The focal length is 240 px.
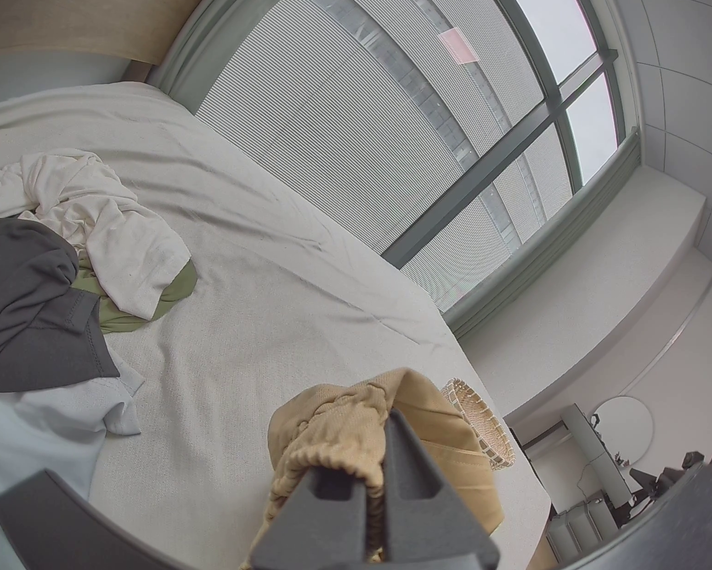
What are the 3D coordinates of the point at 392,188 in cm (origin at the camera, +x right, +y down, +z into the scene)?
(20.6, -55.3, 129.6)

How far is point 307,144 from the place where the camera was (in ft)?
3.42

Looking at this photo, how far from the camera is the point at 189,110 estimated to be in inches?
28.98

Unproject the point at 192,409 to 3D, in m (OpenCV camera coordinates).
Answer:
(-0.171, 0.128, 0.201)

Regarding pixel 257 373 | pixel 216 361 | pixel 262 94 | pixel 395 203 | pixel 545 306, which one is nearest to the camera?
pixel 216 361

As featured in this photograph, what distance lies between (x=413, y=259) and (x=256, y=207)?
1097 millimetres

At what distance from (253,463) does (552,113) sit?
2016 mm

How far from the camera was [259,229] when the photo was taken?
543 mm

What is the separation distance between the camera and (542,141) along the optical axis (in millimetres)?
1161

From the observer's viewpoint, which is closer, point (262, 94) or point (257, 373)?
point (257, 373)

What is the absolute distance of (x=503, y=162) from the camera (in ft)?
3.88

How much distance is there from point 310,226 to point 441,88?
1.04m

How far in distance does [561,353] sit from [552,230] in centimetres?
94.5

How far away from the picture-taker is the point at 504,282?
1.65m

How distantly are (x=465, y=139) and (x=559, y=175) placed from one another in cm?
90.1

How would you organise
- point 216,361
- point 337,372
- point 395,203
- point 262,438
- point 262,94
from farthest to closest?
point 395,203 > point 262,94 > point 337,372 > point 216,361 > point 262,438

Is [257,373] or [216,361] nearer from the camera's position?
[216,361]

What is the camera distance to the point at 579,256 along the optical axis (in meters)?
1.50

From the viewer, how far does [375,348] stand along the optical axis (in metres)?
0.56

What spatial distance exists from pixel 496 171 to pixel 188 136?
60.05 inches

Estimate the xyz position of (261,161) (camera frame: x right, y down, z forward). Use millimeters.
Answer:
(-462, -592, 1029)

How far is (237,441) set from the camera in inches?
8.36

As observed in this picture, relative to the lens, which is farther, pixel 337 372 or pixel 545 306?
pixel 545 306
